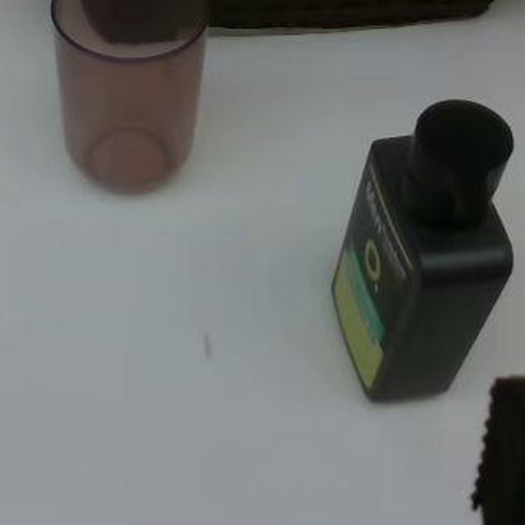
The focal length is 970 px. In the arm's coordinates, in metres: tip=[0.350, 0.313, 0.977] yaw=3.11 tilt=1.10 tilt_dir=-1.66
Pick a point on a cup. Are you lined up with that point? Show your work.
Cup: pixel (126, 77)
Where the gripper would land, going straight down: below the picture
Gap right in the picture ≈ 0.006 m
Gap up in the picture ≈ 0.235 m
Picture right, in the arm's axes = (cos(yaw), sin(yaw)) = (cos(3.11), sin(3.11)) = (-1.000, 0.032)
Picture up, in the arm's axes = (-sin(yaw), cos(yaw)) = (-0.032, -1.000)
Move = gap right × picture right + gap up × picture up = 0.006 × (-1.000, 0.032) + 0.235 × (-0.032, -1.000) = (-0.014, -0.235) m
Goal = tip + move = (0.350, 0.313) + (-0.014, -0.235) = (0.336, 0.078) m
Length of the move = √((-0.014)² + (-0.235)²) = 0.235 m
Lined up (within 0.02 m)? 0.235 ≥ 0.02, so no
